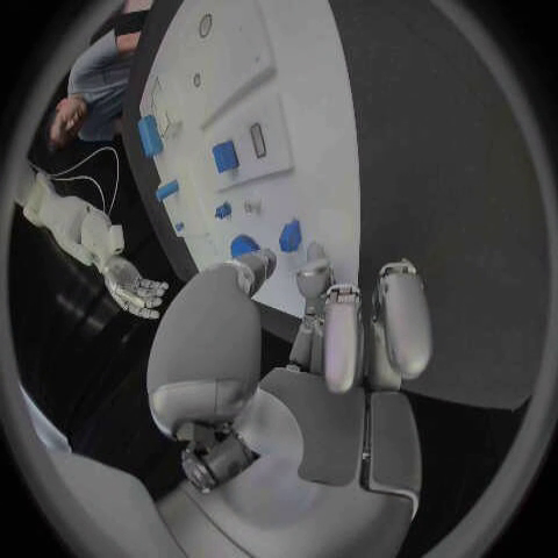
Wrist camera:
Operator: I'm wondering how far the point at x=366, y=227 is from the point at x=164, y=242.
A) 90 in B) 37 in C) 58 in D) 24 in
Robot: D)
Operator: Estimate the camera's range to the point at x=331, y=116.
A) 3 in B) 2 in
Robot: A)
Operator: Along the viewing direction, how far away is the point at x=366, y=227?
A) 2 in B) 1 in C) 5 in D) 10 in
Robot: C)
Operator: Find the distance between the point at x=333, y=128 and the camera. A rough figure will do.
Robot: 3 in.
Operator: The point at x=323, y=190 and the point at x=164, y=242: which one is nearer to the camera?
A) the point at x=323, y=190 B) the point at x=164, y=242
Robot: A)
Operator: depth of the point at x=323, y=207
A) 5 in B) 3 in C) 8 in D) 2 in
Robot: A)
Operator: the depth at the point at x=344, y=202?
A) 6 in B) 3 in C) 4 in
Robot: C)
